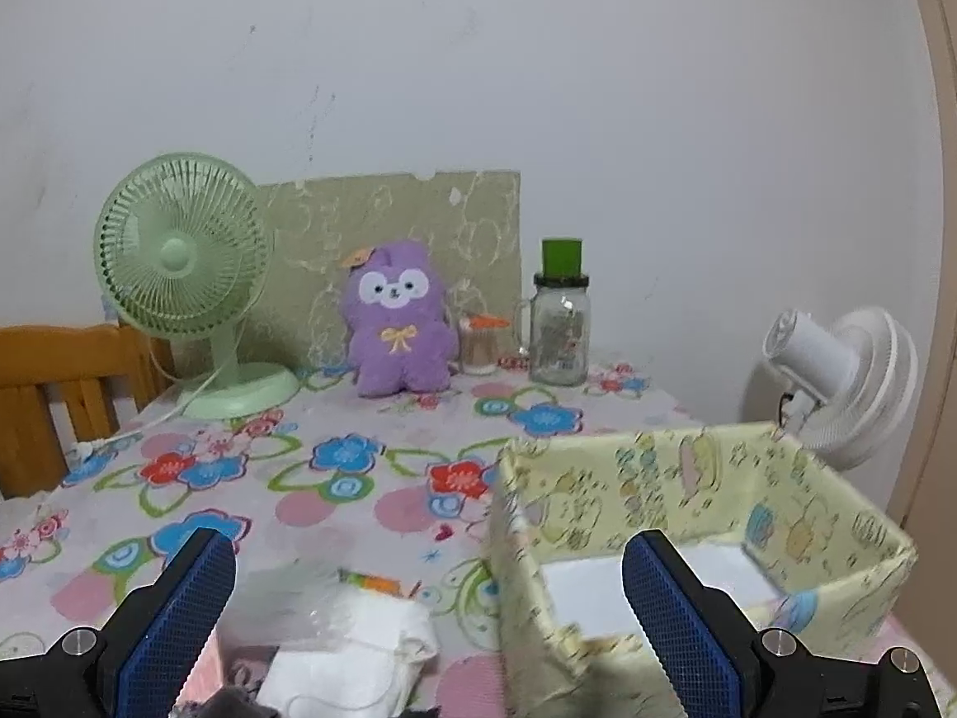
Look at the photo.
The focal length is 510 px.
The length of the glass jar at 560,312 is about 13.8cm.
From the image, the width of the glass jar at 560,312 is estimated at 7.8cm.
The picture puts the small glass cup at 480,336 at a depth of 67.5cm.
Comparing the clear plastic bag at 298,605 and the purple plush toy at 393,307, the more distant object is the purple plush toy.
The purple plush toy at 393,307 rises 16.0cm from the table.
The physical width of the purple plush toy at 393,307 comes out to 12.5cm.
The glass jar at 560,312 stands 13.1cm high.
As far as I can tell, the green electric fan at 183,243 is 47.8cm from the camera.
